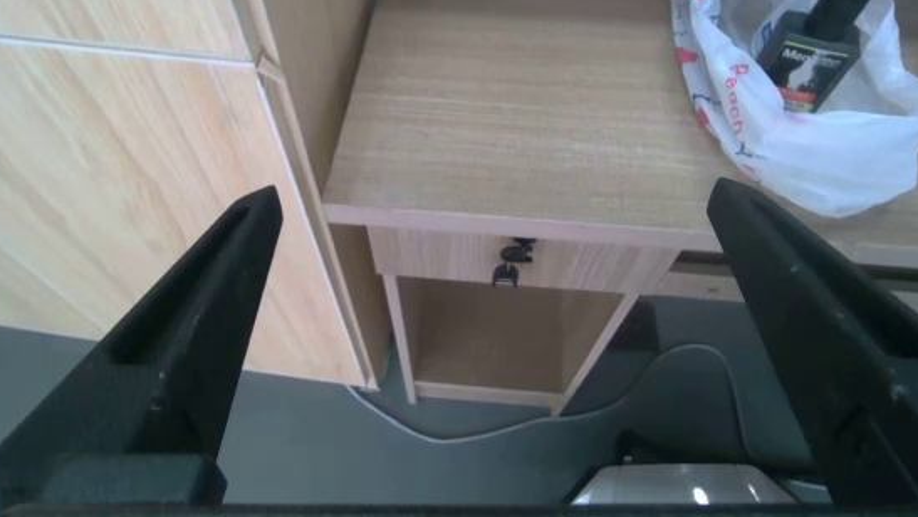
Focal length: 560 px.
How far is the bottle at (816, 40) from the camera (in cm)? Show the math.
Physical size: about 6.8 cm
Opposite edges: (782, 15), (851, 66)
Apparent size = sqrt((851 - 782)^2 + (66 - 15)^2) = 86 px
Depth = focal length * physical size / apparent size = 560 * 6.8 / 86 = 44.3 cm
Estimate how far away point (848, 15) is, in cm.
42.4
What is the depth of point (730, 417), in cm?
105.3
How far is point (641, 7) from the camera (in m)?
0.62
